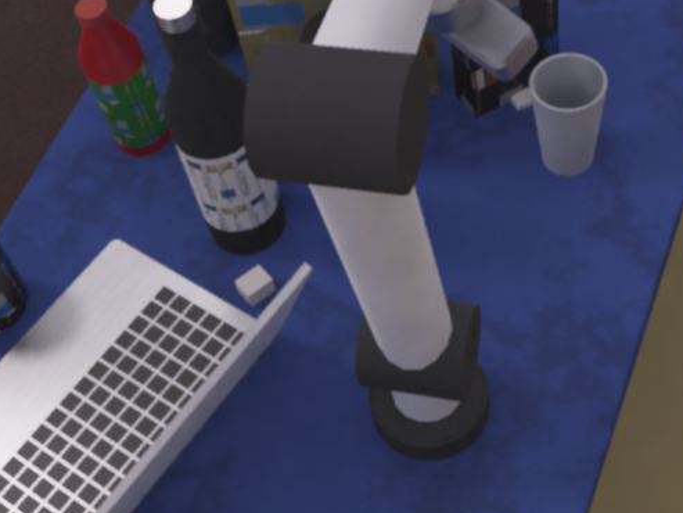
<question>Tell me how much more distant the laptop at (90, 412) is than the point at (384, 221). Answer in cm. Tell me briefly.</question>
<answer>Approximately 38.7 centimetres.</answer>
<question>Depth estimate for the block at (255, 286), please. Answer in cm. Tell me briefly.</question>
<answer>Estimated at 121.8 centimetres.</answer>
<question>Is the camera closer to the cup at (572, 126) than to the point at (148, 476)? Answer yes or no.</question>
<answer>no</answer>
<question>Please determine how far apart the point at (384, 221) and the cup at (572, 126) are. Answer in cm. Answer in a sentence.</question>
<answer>The distance is about 45.2 centimetres.</answer>
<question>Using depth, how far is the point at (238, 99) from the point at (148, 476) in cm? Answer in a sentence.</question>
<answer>That's roughly 32.5 centimetres.</answer>
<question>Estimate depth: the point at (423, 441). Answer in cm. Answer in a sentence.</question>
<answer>It's roughly 108.7 centimetres from the lens.</answer>
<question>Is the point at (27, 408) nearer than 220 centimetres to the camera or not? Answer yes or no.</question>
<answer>yes</answer>
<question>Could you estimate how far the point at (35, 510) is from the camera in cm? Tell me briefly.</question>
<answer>112.8 centimetres from the camera.</answer>
